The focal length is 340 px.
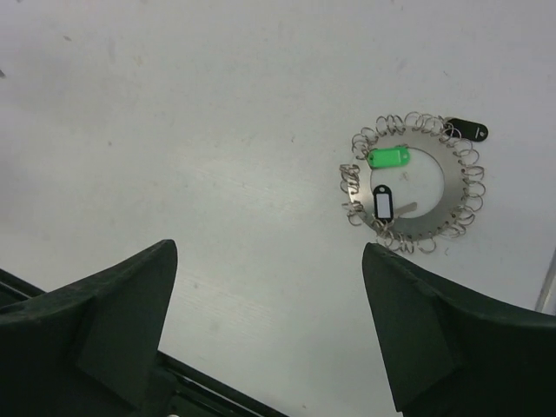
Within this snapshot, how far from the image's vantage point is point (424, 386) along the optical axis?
0.090 m

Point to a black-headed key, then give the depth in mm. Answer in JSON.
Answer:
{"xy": [383, 203], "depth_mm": 409}

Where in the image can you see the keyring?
(421,226)

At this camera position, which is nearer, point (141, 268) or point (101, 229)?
point (141, 268)

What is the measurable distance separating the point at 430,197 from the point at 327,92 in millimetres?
183

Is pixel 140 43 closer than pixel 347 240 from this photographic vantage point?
No

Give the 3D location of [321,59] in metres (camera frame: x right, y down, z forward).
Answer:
(0.058, -0.193, 0.444)

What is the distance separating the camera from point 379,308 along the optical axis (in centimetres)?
12.7

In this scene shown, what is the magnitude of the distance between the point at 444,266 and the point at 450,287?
1.108ft

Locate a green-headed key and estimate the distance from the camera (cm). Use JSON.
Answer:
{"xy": [388, 157], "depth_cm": 41.2}

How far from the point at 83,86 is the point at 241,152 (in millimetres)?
259

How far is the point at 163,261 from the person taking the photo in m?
0.134

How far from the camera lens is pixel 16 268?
47.3 cm

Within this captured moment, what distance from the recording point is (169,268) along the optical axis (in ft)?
0.468

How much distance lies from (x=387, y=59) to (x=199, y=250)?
341 millimetres

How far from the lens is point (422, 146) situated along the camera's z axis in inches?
16.23

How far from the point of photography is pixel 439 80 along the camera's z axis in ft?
1.375

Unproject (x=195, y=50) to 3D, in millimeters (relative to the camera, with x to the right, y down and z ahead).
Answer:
(-111, -217, 472)

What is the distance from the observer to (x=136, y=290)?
4.23 inches

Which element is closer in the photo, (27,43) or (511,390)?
(511,390)
